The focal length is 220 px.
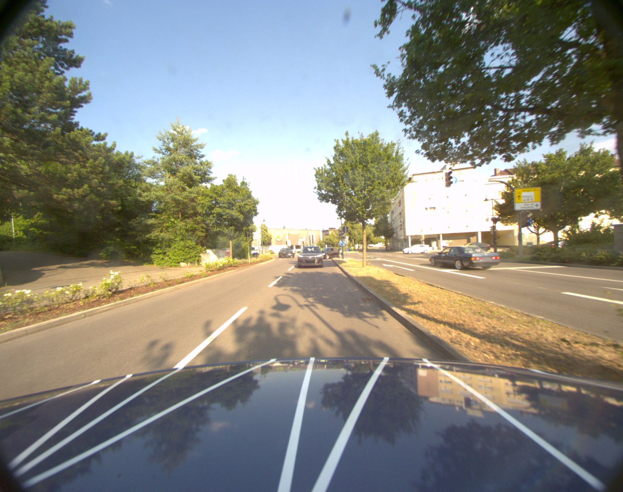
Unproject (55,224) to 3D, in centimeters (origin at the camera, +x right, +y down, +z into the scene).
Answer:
(-2299, -213, 1955)

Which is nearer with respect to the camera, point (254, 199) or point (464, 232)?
point (254, 199)

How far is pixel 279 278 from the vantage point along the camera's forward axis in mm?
11746

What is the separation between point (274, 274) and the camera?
1338cm

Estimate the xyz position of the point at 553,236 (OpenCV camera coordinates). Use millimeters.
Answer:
(21062, -997, 19101)

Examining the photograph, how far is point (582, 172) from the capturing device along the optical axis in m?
17.2

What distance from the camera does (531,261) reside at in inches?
579

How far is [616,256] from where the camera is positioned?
1062cm

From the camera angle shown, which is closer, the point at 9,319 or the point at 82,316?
the point at 9,319

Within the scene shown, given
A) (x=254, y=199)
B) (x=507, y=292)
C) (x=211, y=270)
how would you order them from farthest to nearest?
(x=254, y=199) > (x=211, y=270) > (x=507, y=292)

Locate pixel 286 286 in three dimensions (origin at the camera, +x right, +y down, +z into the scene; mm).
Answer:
(-1101, 1622, 9273)

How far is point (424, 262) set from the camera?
18.6m

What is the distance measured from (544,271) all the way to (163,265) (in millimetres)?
23367

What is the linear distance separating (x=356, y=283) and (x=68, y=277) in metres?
15.1

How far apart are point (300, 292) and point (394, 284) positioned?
145 inches

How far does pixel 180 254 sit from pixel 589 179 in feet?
104

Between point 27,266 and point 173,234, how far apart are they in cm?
855

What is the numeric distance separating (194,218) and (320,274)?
411 inches

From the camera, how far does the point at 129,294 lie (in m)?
7.39

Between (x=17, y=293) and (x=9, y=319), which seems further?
(x=17, y=293)

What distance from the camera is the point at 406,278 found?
10.7 meters

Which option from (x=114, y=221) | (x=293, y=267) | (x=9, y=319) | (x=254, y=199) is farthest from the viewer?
(x=114, y=221)

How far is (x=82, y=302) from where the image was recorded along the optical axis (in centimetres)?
623
